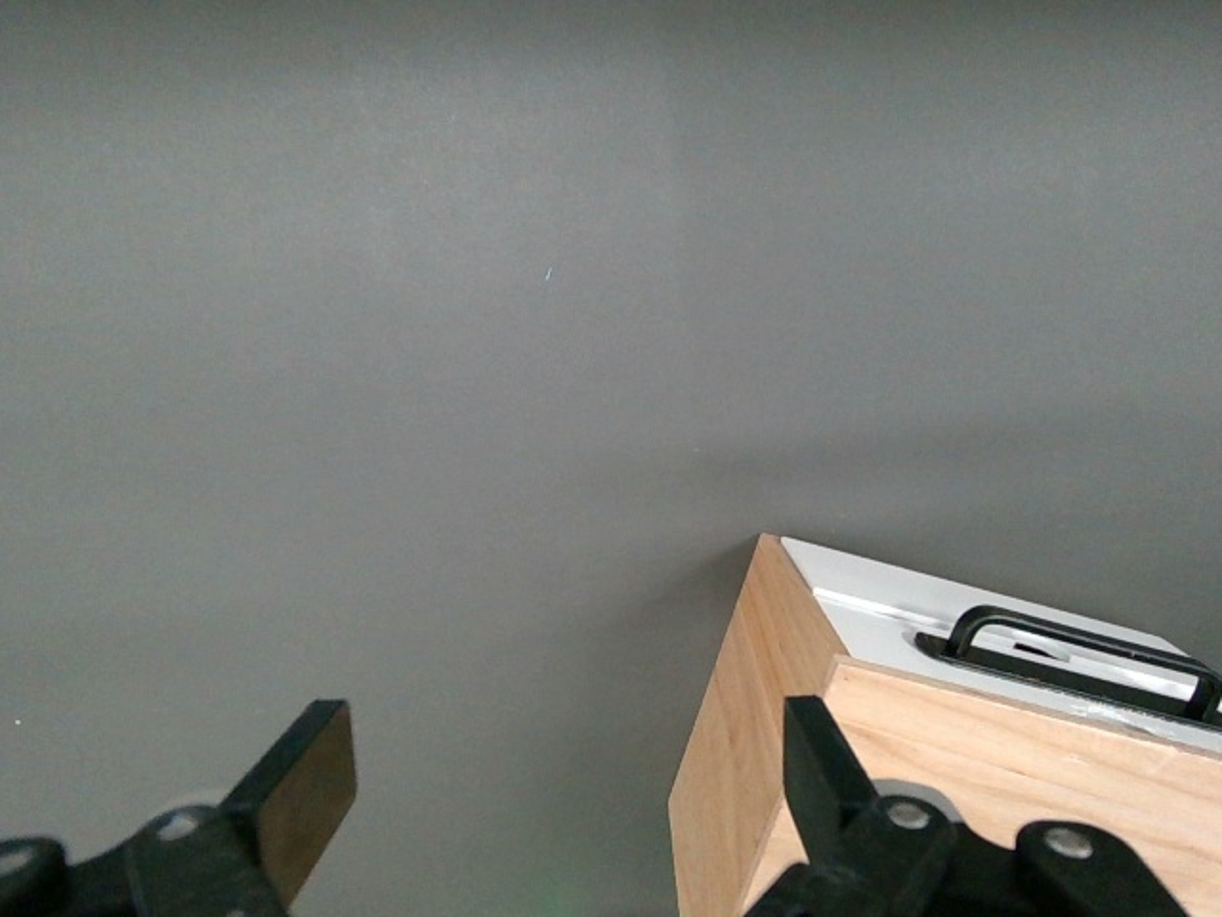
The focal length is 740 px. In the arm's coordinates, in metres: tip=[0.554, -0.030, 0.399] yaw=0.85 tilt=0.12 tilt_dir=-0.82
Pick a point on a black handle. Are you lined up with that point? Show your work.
Black handle: pixel (986, 616)
Going straight down, the gripper lands at: (609, 438)
Error right in the image: about 0.219 m
Error up in the image: about -0.081 m
Image right, in the arm's axes = (cos(yaw), sin(yaw)) = (cos(0.85), sin(0.85)) = (0.660, 0.751)
Image up, in the arm's axes = (-sin(yaw), cos(yaw)) = (-0.751, 0.660)
Move = error right * image right + error up * image up = 0.219 * (0.660, 0.751) + (-0.081) * (-0.751, 0.660) = (0.205, 0.111) m
New position = tip + move = (0.554, -0.030) + (0.205, 0.111) = (0.759, 0.081) m
Distance to move = sqrt(0.205^2 + 0.111^2) = 0.233 m
Lined up (within 0.02 m)? 0.233 >= 0.02, so no
